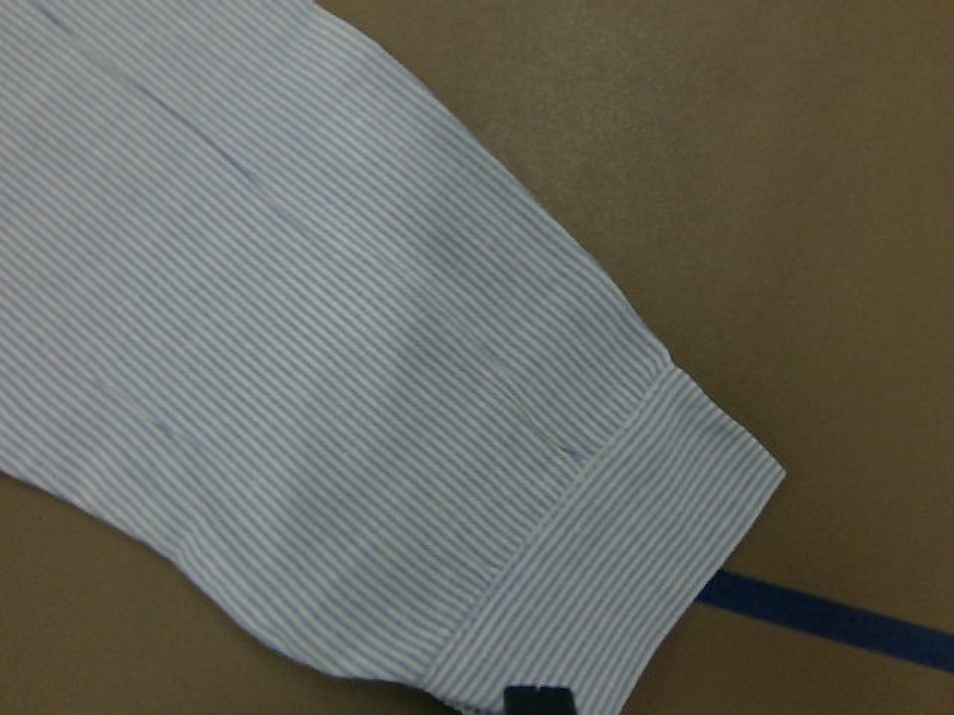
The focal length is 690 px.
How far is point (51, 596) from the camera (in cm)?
17.4
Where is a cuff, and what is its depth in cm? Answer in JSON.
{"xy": [577, 611], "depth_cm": 17.3}
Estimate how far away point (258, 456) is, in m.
0.177
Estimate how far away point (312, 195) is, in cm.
19.1
